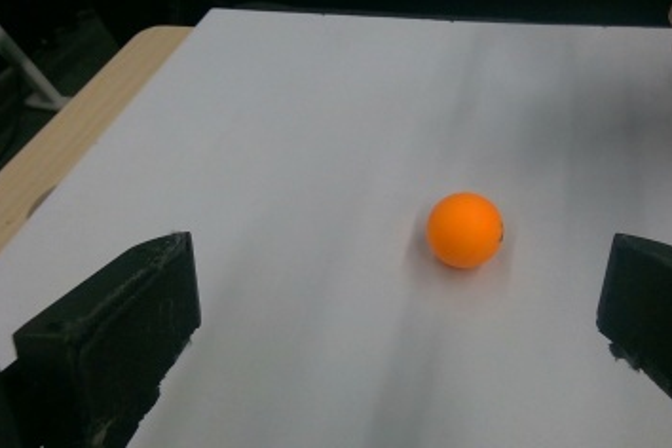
the orange ping-pong ball near (466, 223) distance to camera (cm) ... 20
the orange ping-pong ball near (466, 223) width, estimated (cm) ... 4
